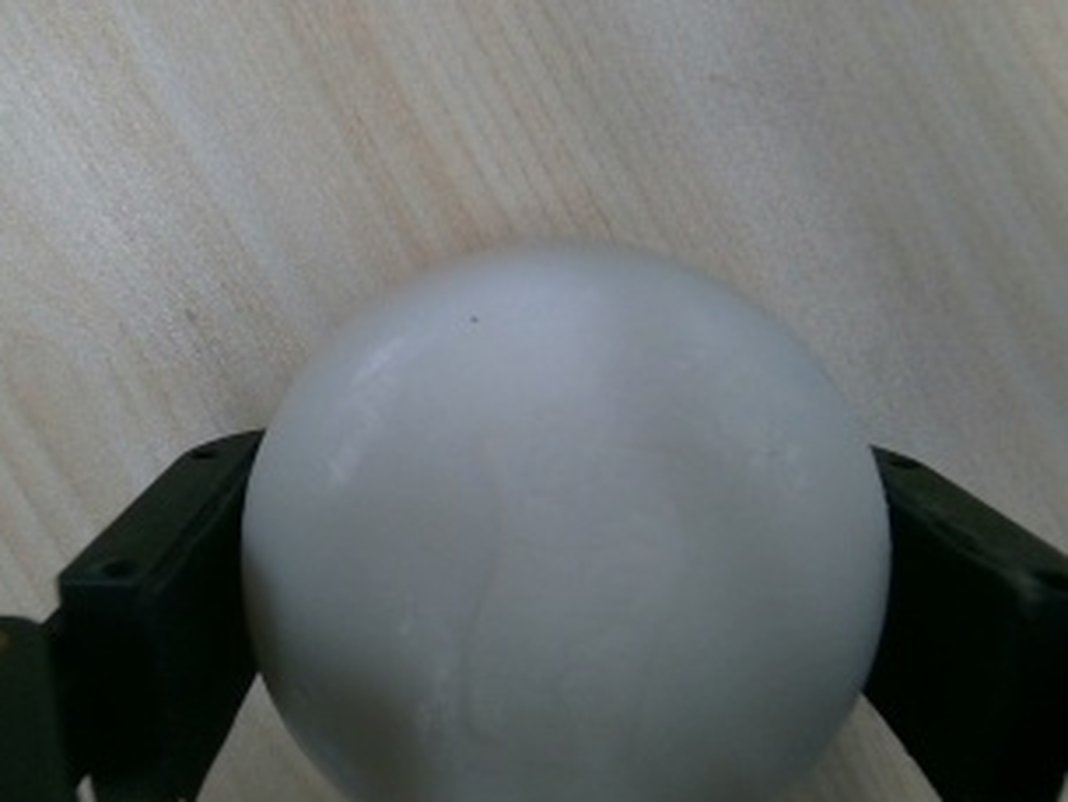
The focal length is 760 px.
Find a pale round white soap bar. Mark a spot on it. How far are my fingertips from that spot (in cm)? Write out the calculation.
Where the fingertips would meet: pixel (524, 464), depth ~ 11.2 cm
Pale round white soap bar: pixel (565, 520), depth ~ 6.6 cm
Forward = object depth - fingertip depth = 6.6 - 11.2 = -4.6 cm
Right of the fingertips ~ 0.0 cm
Down from the fingertips ~ 0.2 cm
Straight-line distance = sqrt(forward**2 + right**2 + down**2) = sqrt((-4.6)**2 + 0.0**2 + 0.2**2) = 4.6 cm
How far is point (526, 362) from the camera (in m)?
0.07
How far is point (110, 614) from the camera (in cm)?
6.5
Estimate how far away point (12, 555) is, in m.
0.11
